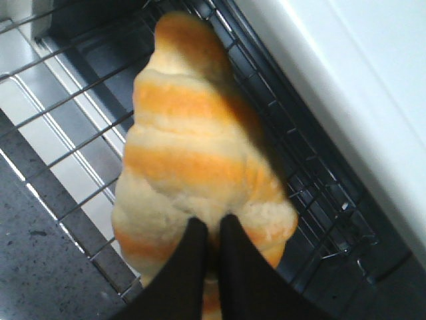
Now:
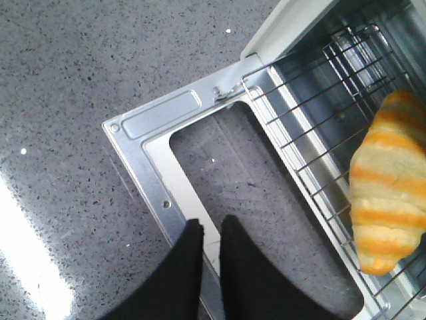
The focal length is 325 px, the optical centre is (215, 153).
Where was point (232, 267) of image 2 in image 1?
on the gripper
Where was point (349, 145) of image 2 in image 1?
hidden
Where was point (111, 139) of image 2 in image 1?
out of view
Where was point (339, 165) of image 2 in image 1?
hidden
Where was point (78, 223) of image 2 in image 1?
out of view
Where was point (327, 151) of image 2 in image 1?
hidden
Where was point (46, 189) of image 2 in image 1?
out of view
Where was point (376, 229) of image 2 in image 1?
hidden
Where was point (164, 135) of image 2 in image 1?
out of view
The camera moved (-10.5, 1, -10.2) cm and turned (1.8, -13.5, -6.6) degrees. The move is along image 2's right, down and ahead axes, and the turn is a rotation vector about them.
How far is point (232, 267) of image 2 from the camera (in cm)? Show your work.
Same point in image 1: it moves with the camera, so can't triangulate
Depth by eye ≈ 9.7 cm
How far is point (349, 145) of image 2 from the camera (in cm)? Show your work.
Same point in image 1: hidden, so can't triangulate
Depth by eye ≈ 34.2 cm
